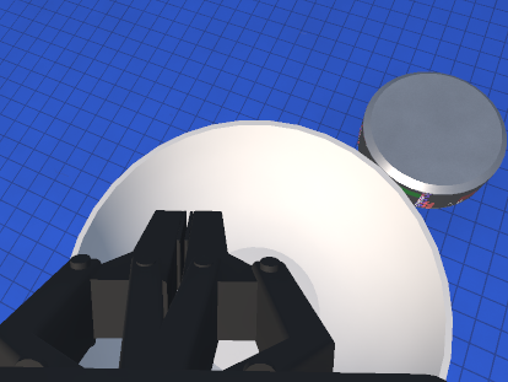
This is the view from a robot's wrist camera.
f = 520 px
Tell me how far the end effector's fingertips are from the can. Use a full sentence.
Answer: The can lies roughly 21.2 centimeters from the fingertips.
Distance of the bowl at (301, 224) from the gripper fingertips? Use a full sentence.
Answer: From the fingertips, the distance to the bowl comes to 17.8 centimeters.
Do you know how far the fingertips are from point (238, 186)? Use a full sentence.
Answer: The straight-line distance between the gripper tips and point (238, 186) is 16.9 centimeters.
